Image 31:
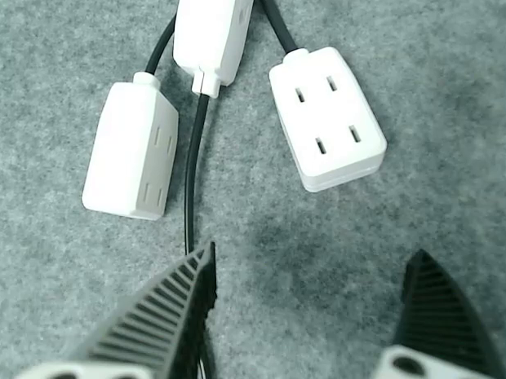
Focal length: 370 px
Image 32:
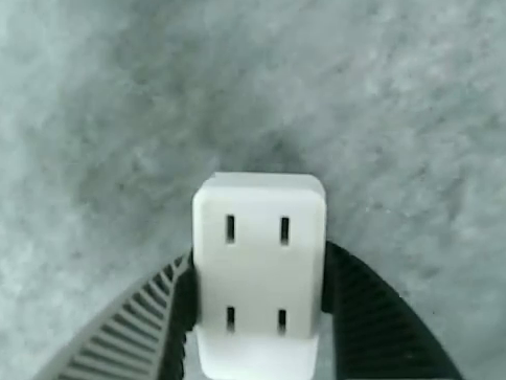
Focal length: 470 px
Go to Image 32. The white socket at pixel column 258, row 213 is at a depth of 10.9 cm.
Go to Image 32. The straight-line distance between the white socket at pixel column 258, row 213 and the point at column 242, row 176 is 1.4 cm.
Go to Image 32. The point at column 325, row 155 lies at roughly 13.1 cm from the camera.
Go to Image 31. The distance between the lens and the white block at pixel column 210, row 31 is 13.3 cm.
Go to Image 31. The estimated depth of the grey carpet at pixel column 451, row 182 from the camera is 14.3 cm.
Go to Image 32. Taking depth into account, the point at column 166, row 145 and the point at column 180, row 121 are 0.9 cm apart.
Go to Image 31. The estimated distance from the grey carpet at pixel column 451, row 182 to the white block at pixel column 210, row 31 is 10.7 cm.
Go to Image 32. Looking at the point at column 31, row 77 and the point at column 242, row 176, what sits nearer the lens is the point at column 242, row 176.
